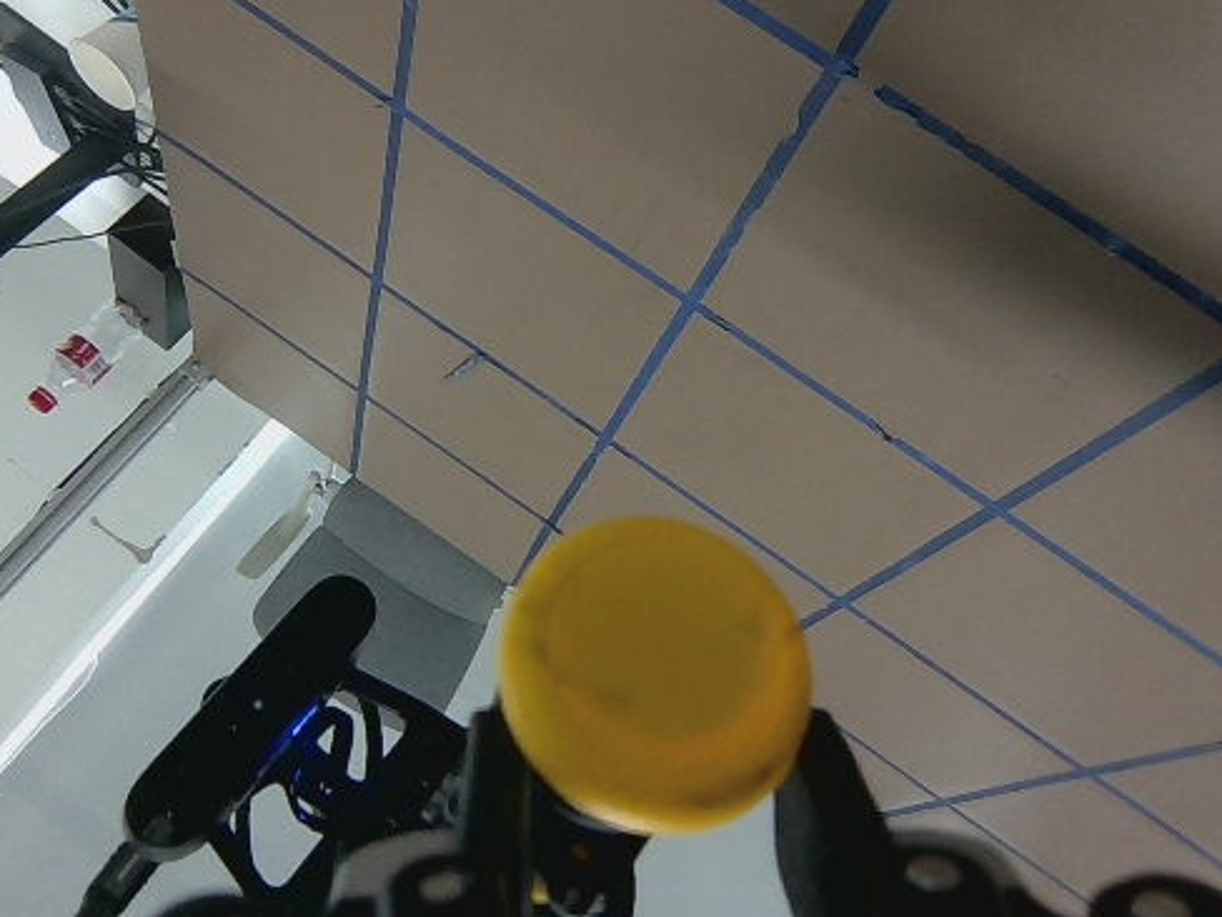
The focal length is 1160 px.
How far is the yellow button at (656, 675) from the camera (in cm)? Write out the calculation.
Real size ≈ 4.0 cm
Edges: (656, 519), (656, 833)
Size in pixels = 833 − 519 = 314 px
Depth = focal length × real size ÷ size in pixels = 1160 × 4.0 ÷ 314 = 14.8 cm
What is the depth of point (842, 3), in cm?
53.5
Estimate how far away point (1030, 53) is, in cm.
50.3
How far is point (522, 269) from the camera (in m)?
0.847
